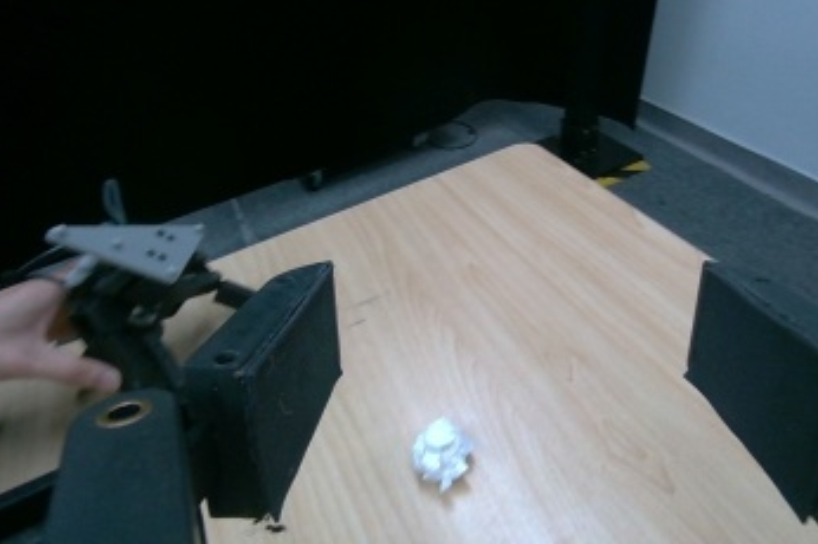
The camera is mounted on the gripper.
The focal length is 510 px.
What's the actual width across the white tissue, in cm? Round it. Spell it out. Four centimetres
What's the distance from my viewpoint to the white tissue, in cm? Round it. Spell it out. Thirty-two centimetres
